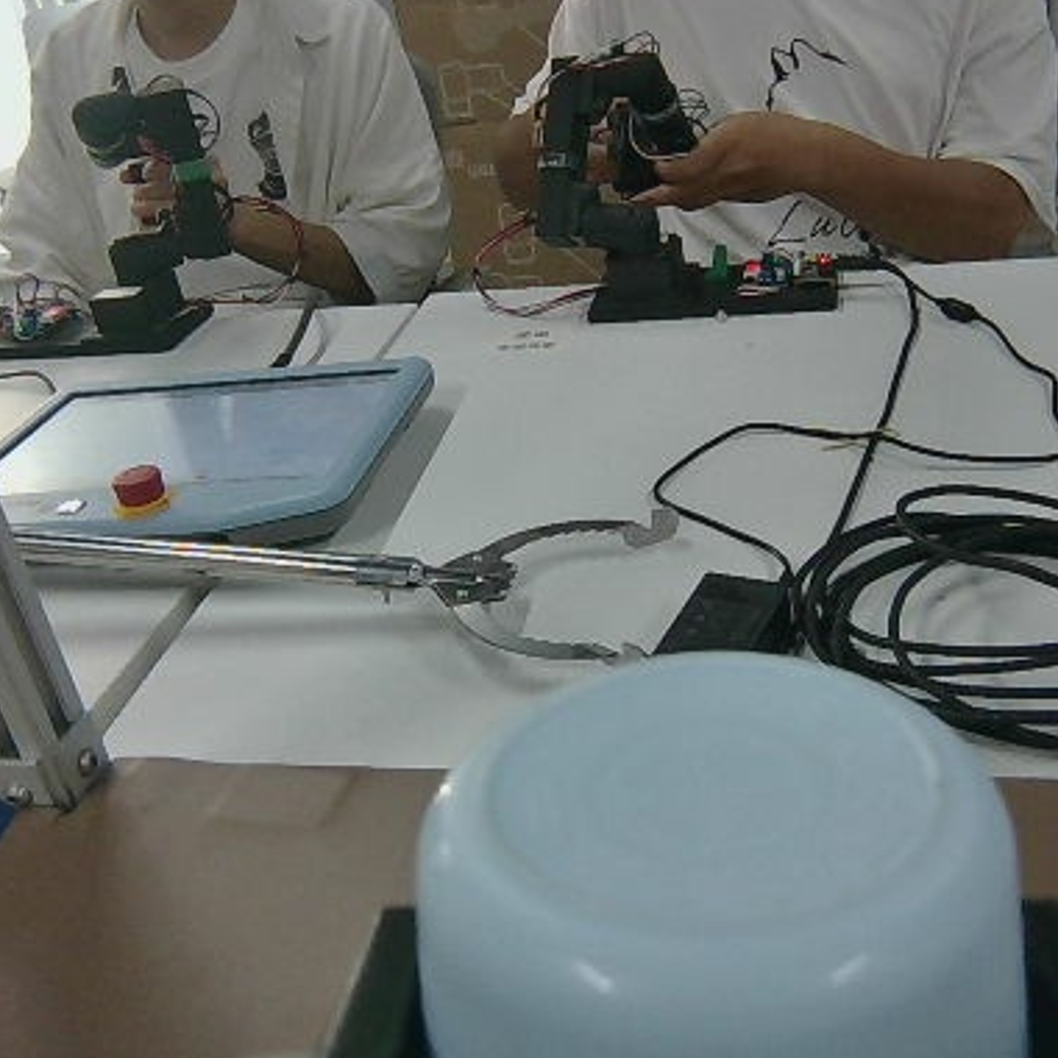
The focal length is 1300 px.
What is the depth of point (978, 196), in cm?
126.1
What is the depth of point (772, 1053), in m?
0.10
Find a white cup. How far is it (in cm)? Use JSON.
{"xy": [722, 936], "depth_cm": 10.6}
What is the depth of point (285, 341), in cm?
107.5
